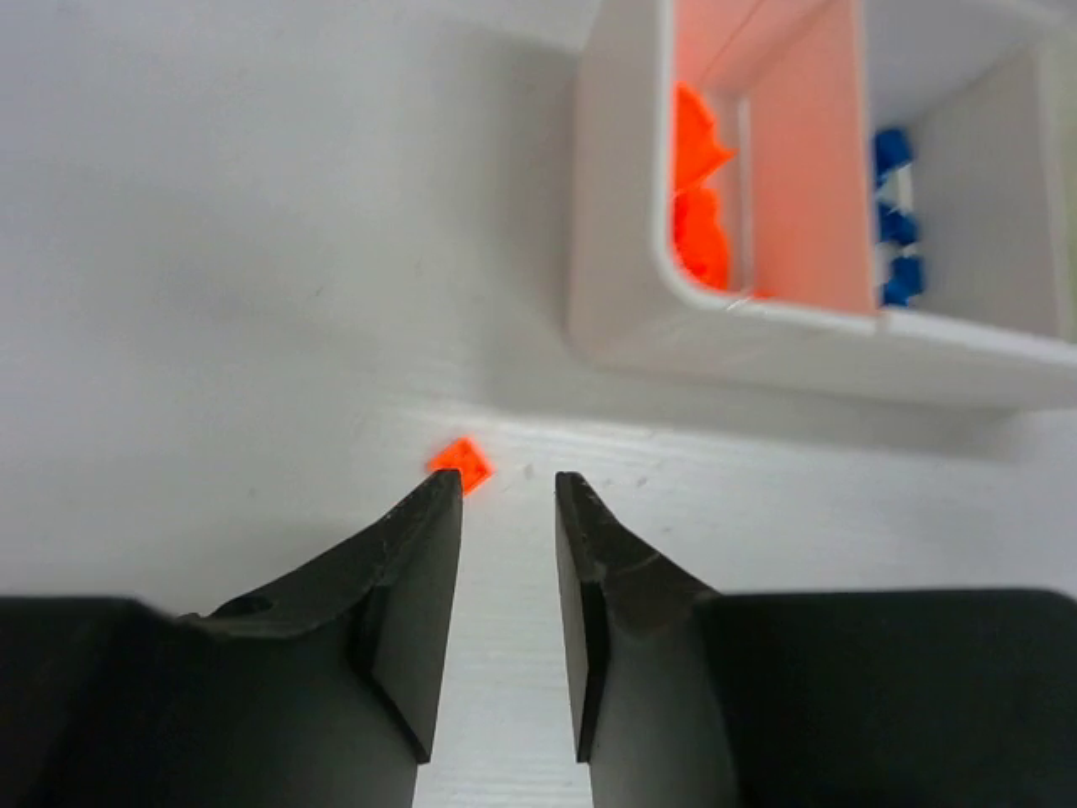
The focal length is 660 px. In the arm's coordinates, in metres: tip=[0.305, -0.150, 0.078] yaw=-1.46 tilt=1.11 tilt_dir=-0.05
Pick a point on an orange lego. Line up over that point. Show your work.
Orange lego: pixel (461, 455)
Where the gripper would land: (455, 504)
Error right in the picture ≈ 0.002 m
Error up in the picture ≈ 0.016 m
Picture right, in the arm's axes = (cos(yaw), sin(yaw)) = (cos(-1.46), sin(-1.46)) = (0.111, -0.994)
Picture up, in the arm's axes = (-sin(yaw), cos(yaw)) = (0.994, 0.111)
Move = error right × picture right + error up × picture up = 0.002 × (0.111, -0.994) + 0.016 × (0.994, 0.111) = (0.016, 0.000) m
New position = tip + move = (0.305, -0.150) + (0.016, 0.000) = (0.321, -0.150) m
Distance to move = √(0.016² + 0.000²) = 0.016 m
Lined up before moving (within 0.02 m)? 0.016 < 0.02, so yes
